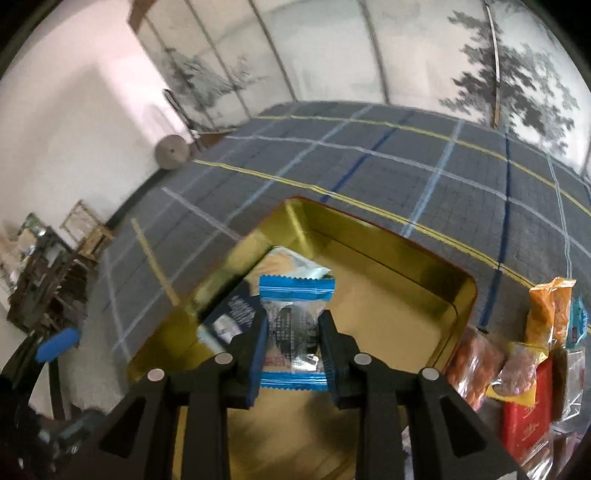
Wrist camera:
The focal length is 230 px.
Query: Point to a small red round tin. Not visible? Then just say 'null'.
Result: null
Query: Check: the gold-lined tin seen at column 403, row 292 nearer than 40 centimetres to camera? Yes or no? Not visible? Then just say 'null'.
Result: yes
